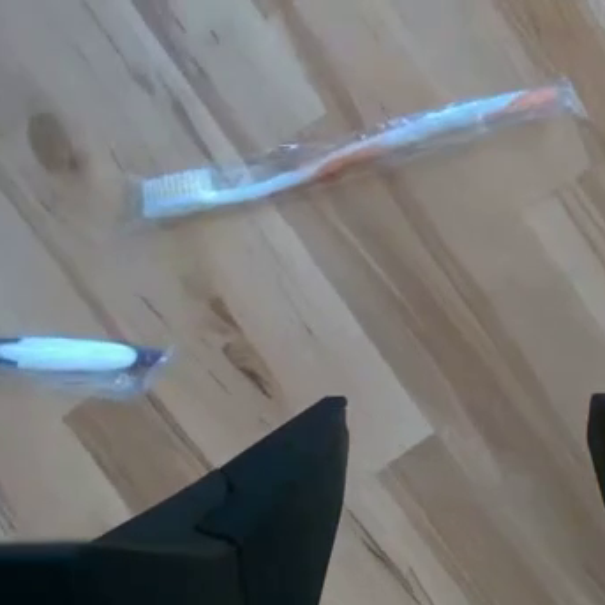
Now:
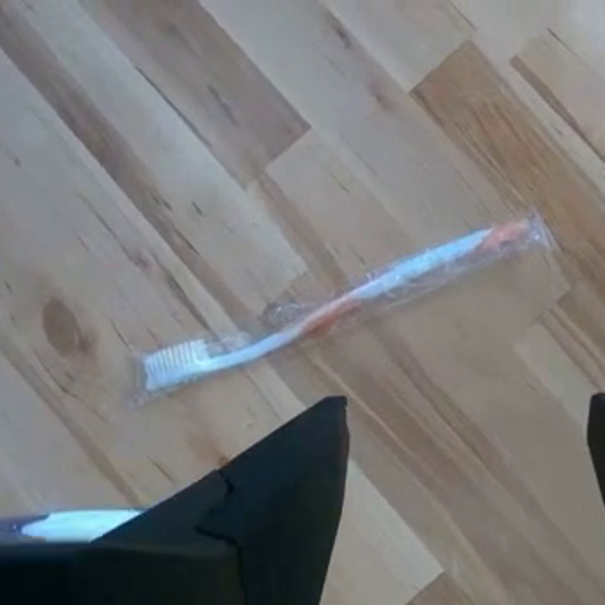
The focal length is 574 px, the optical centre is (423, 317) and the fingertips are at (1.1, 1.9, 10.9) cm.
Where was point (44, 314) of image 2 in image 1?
[32, 127]
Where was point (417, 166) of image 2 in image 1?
[452, 18]
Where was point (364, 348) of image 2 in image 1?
[376, 198]
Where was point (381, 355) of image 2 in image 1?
[392, 208]
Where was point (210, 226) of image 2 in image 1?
[226, 55]
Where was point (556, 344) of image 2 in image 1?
[570, 221]
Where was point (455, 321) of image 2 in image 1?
[473, 183]
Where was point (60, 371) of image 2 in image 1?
[45, 188]
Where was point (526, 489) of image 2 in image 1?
[525, 361]
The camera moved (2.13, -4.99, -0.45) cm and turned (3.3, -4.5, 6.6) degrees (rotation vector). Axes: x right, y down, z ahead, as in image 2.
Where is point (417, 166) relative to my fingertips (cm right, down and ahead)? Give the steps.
In image 1: (452, 18)
Lens distortion: small
Without the rotation = (452, 18) rotated by (-3.3, 4.5, -6.6) degrees = (464, 54)
Shift in y = 54 - 166 = -112 px
Pixels from centre = 54 - 317 = -263 px
Depth = (focal length * move down - pixels from centre * move ahead) / shift = (574 * (-4.99) - (-263) * (-0.45)) / (-112) = (-2864.26 - 118.35) / (-112) = -2982.61 / (-112) = 26.6 cm
Right of the camera = (x - centre x) * depth / focal length = (417 - 423) * 26.6 / 574 = -0.3 cm
Down from the camera = (y - centre y) * depth / focal length = (166 - 317) * 26.6 / 574 = -7.0 cm
Offset = (right, down, depth) - fingertips = (-0.3, -7.0, 26.6) - (1.1, 1.9, 10.9) = (-1.4, -8.9, 15.7) cm
Between the fingers? no
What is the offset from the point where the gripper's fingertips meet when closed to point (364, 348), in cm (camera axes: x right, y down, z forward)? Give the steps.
In image 1: (376, 198)
Lens distortion: small
Without the rotation = (376, 198) rotated by (-3.3, 4.5, -6.6) degrees = (410, 236)
Shift in y = 236 - 348 = -112 px
Pixels from centre = 236 - 317 = -81 px
Depth = (focal length * move down - pixels from centre * move ahead) / shift = (574 * (-4.99) - (-81) * (-0.45)) / (-112) = (-2864.26 - 36.45) / (-112) = -2900.71 / (-112) = 25.9 cm
Right of the camera = (x - centre x) * depth / focal length = (364 - 423) * 25.9 / 574 = -2.7 cm
Down from the camera = (y - centre y) * depth / focal length = (348 - 317) * 25.9 / 574 = 1.4 cm
Offset = (right, down, depth) - fingertips = (-2.7, 1.4, 25.9) - (1.1, 1.9, 10.9) = (-3.8, -0.5, 15.0) cm
Between the fingers? no
